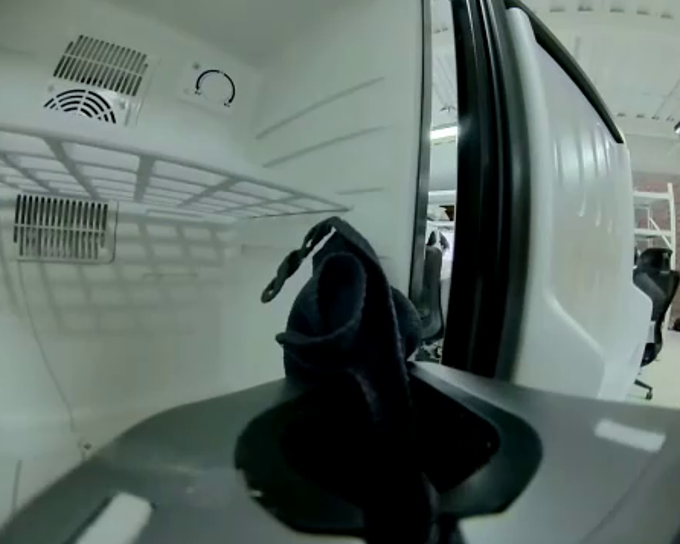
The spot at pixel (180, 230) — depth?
8.4 inches

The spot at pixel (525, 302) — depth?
4.2 inches

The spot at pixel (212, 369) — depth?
9.7 inches

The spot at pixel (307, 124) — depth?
6.7 inches

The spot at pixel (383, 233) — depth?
5.0 inches

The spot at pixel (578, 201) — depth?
5.3 inches

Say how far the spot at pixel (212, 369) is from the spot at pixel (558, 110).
17.4 inches

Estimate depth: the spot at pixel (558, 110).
4.6 inches

